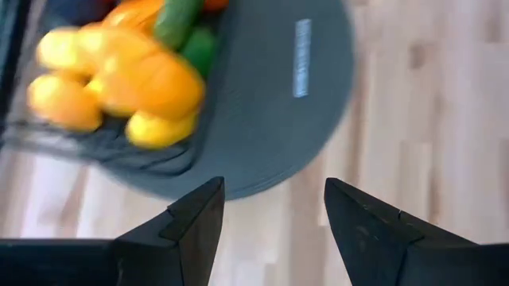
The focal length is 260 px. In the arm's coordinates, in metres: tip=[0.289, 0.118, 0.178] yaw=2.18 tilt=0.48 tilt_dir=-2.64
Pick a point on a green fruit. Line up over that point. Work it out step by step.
Green fruit: pixel (199, 48)
Spot straight below the gripper: (256, 184)
Gap right in the image ≈ -0.059 m
Gap up in the image ≈ 0.134 m
Image right, in the arm's axes = (cos(yaw), sin(yaw)) = (cos(2.18), sin(2.18)) = (-0.572, 0.820)
Image up, in the arm's axes = (-sin(yaw), cos(yaw)) = (-0.820, -0.572)
Move = gap right · image right + gap up · image up = -0.059 · (-0.572, 0.820) + 0.134 · (-0.820, -0.572) = (-0.076, -0.125) m
New position = tip + move = (0.289, 0.118) + (-0.076, -0.125) = (0.213, -0.007) m
Length of the move = √((-0.076)² + (-0.125)²) = 0.146 m
Lined up to begin with (within 0.02 m)? 0.146 ≥ 0.02, so no
